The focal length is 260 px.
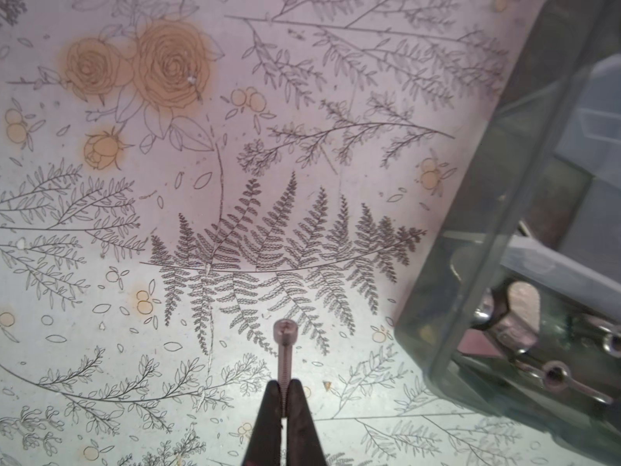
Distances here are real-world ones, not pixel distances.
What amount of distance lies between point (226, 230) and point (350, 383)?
11.4cm

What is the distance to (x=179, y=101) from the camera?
135 millimetres

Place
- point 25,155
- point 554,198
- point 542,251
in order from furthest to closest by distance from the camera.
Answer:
1. point 554,198
2. point 25,155
3. point 542,251

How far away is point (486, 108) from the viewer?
0.16 meters

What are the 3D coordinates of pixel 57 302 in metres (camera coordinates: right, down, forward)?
(-0.144, 0.037, 0.134)

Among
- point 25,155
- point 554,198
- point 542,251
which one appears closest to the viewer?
point 542,251

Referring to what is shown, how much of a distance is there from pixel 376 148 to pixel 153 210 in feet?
0.42

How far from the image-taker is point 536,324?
150 mm

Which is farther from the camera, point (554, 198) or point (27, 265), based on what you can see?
point (554, 198)

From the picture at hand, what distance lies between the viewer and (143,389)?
0.14 metres

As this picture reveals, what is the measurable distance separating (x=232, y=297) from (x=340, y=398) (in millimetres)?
89

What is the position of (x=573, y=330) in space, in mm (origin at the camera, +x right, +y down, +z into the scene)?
(154, 54, 168)

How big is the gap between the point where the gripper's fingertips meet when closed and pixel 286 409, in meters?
0.02

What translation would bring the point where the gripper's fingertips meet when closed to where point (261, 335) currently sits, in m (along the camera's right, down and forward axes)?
(-0.021, 0.004, 0.058)

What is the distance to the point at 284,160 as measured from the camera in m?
0.14

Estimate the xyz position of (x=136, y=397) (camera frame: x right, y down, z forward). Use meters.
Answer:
(-0.105, 0.092, 0.144)

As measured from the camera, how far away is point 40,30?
12.4cm

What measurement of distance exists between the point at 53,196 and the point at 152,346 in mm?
95

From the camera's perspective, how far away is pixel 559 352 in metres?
0.17

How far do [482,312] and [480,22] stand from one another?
146 mm

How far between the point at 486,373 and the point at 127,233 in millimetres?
217

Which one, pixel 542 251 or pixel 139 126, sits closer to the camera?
pixel 542 251

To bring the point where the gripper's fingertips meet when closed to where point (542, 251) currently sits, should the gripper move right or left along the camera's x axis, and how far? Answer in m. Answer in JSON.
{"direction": "right", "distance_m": 0.093}

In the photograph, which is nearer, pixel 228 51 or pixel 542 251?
pixel 542 251

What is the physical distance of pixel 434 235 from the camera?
159 millimetres

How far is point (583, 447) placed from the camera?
12.7cm

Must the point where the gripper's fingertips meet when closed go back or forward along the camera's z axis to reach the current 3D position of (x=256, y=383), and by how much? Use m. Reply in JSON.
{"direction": "forward", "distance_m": 0.059}
